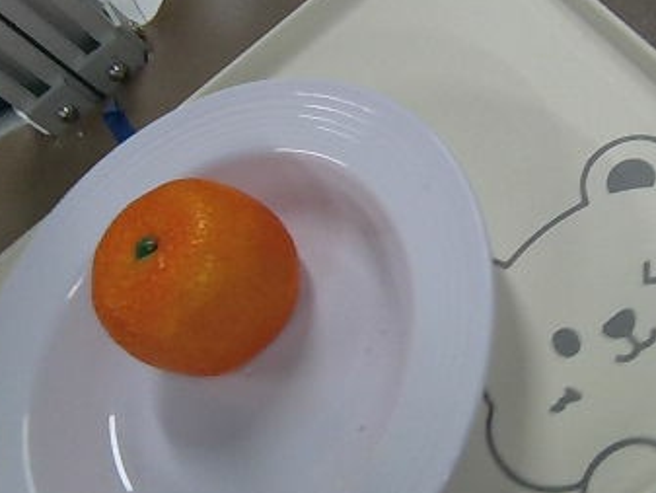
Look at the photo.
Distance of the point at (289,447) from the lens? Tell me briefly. 0.33 m from the camera.
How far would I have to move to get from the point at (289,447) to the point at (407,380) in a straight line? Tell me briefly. ~0.06 m
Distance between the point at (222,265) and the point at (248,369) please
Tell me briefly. ~0.05 m
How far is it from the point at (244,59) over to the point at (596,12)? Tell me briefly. approx 0.16 m
